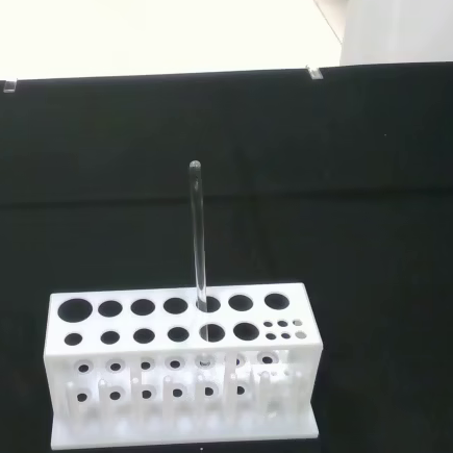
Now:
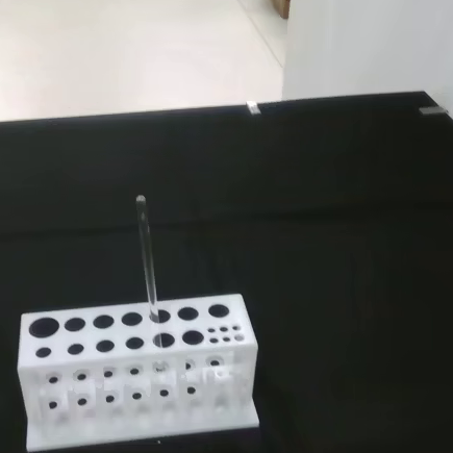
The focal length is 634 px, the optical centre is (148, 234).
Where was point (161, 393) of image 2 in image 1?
[206, 391]
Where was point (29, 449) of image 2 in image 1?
[54, 447]
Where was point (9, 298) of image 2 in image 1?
[38, 276]
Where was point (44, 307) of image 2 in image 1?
[76, 288]
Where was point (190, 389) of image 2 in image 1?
[239, 390]
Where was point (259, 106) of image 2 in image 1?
[321, 71]
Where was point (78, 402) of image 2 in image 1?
[110, 396]
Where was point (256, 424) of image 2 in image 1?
[315, 434]
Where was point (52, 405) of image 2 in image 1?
[81, 398]
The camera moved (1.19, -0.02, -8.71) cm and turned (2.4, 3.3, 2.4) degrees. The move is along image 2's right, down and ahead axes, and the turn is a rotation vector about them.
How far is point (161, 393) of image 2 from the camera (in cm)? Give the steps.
Same point in image 1: (206, 391)
Lens distortion: small
Without the rotation = (206, 391) rotated by (-2.4, -3.3, -2.4) degrees = (177, 417)
Parallax in y = 417 - 393 = 24 px
Pixels from centre = 417 - 234 = 183 px
Depth = (focal length * move down - pixels from centre * move ahead) / parallax = (634 * (-0.02) - 183 * (-8.71)) / 24 = (-12.68 - (-1593.93)) / 24 = 1581.25 / 24 = 65.9 cm
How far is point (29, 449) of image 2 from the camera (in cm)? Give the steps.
Same point in image 1: (54, 447)
Lens distortion: small
Without the rotation = (54, 447) rotated by (-2.4, -3.3, -2.4) degrees = (24, 484)
Parallax in y = 484 - 449 = 35 px
Pixels from centre = 484 - 234 = 250 px
Depth = (focal length * move down - pixels from centre * move ahead) / parallax = (634 * (-0.02) - 250 * (-8.71)) / 35 = (-12.68 - (-2177.5)) / 35 = 2164.82 / 35 = 61.9 cm
